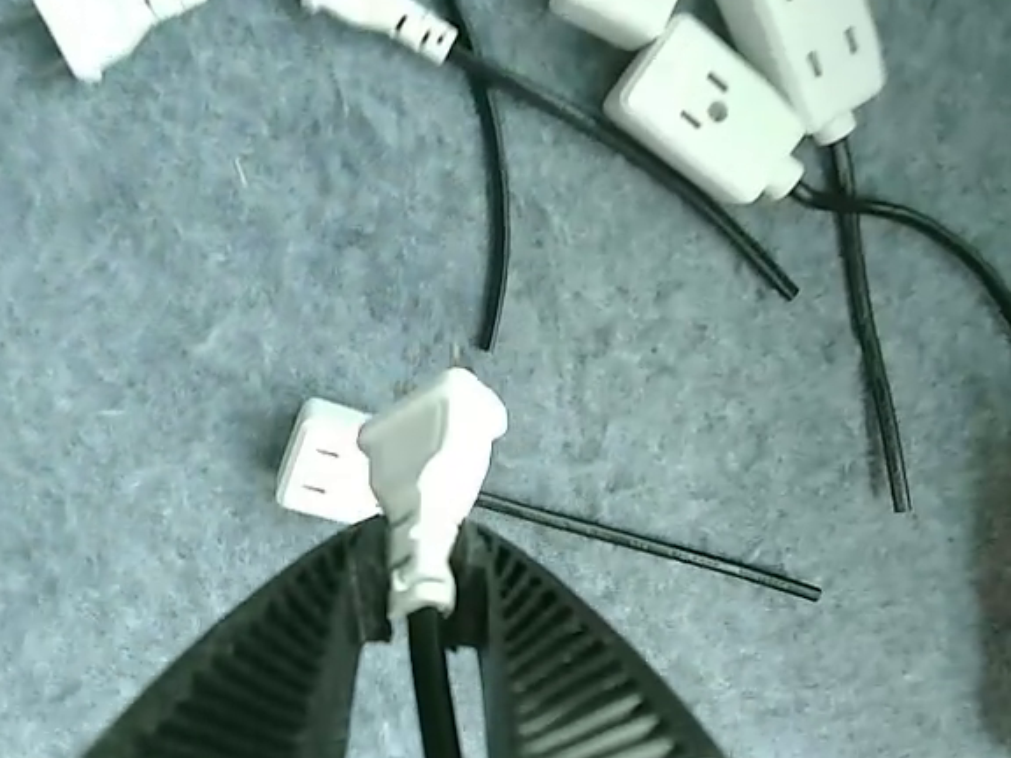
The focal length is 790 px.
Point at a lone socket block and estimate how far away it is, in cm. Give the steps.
Position in the image: (313, 471)
Edge pixels: (322, 519), (350, 408)
Size in pixels = sqrt((350 - 322)**2 + (519 - 408)**2) = 114 px
True size ~ 3.3 cm
Depth = focal length * true size / size in pixels = 790 * 3.3 / 114 = 22.9 cm
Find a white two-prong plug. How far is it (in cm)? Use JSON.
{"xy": [436, 434], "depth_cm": 11.6}
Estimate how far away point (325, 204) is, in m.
0.22
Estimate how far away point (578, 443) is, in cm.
25.3
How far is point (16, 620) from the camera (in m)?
0.24
